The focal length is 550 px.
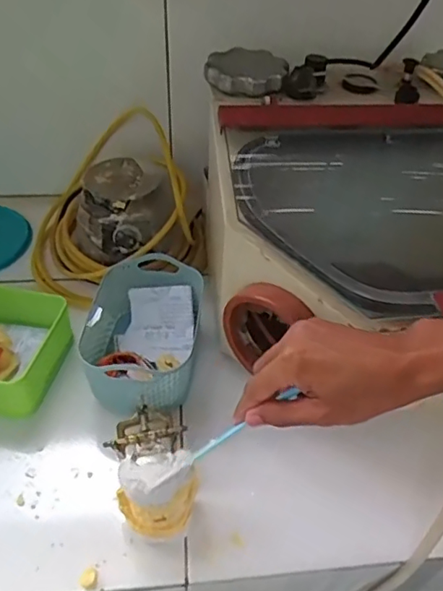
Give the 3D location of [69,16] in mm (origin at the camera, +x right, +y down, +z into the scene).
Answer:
(-245, -448, 879)

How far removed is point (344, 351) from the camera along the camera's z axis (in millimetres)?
382

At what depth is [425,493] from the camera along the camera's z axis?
0.521 m

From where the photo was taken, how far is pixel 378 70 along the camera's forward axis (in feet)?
2.315

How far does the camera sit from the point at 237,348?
1.897 ft

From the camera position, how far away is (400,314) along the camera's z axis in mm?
473

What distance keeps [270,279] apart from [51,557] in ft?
1.026

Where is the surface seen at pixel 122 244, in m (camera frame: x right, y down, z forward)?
(-0.130, -0.067, 0.728)

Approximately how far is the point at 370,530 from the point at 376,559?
0.024 meters

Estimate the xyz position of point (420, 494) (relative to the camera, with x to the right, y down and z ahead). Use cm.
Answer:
(18.9, 18.8, 52.1)

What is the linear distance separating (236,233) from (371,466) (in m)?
0.264

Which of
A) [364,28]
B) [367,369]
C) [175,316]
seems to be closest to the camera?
[367,369]

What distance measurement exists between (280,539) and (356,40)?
0.755 metres

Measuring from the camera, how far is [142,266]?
0.676m

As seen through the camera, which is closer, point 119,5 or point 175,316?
point 175,316

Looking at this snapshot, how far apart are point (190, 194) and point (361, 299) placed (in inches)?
17.10

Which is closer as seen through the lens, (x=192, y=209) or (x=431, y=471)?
(x=431, y=471)

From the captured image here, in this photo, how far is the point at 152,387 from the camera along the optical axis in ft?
1.811

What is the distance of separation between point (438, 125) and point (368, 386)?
0.362m

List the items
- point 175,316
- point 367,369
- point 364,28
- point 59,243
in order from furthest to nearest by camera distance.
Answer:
point 364,28
point 59,243
point 175,316
point 367,369

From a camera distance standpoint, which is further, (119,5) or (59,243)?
(119,5)

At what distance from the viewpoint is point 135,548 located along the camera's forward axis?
0.501 metres

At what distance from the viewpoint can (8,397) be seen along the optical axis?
57.0cm
